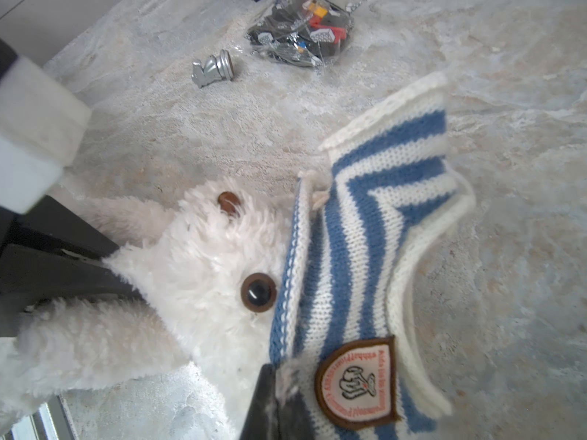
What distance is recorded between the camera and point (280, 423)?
6.0 cm

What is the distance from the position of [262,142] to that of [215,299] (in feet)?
0.682

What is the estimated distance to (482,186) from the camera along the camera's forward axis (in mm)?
234

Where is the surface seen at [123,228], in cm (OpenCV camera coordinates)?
(-10.7, 0.5, 14.6)

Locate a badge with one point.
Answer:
[356,380]

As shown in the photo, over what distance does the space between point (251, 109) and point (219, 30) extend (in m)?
0.148

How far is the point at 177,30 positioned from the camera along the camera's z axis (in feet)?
1.211

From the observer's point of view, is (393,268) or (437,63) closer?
(393,268)

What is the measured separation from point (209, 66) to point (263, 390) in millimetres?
328

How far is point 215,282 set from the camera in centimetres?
10.4

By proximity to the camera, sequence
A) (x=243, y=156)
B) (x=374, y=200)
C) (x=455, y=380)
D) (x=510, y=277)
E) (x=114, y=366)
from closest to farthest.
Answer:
(x=374, y=200), (x=114, y=366), (x=455, y=380), (x=510, y=277), (x=243, y=156)

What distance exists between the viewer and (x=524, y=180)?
23.2 centimetres

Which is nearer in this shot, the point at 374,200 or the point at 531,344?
the point at 374,200

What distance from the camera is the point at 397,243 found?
0.102 meters

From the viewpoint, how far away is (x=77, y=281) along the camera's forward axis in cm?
11.0

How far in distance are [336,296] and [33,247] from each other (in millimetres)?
143

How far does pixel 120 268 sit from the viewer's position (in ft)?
0.419

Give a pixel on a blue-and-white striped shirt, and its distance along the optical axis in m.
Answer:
(369, 259), 0.100 m

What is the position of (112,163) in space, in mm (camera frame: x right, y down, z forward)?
(-228, -67, 296)
